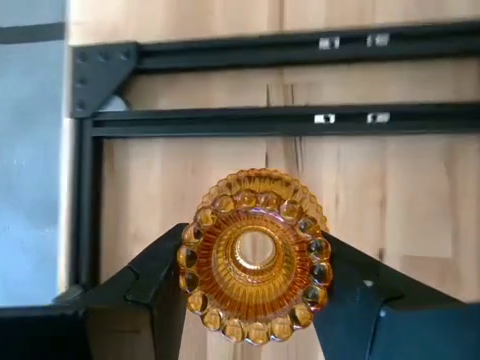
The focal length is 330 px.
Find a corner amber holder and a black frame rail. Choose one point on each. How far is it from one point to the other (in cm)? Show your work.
Corner amber holder: pixel (256, 300), depth ≈ 7.9 cm
Black frame rail: pixel (107, 63), depth ≈ 26.2 cm
Difference in the image plane ≈ 15.9 cm
Depth difference = 26.2 − 7.9 = 18.3 cm
Straight-line distance = √(difference in the image plane² + depth difference²) = √(15.9² + 18.3²) = 24.2 cm
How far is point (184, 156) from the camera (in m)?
0.271
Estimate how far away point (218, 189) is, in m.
0.083
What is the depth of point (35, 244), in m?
1.240
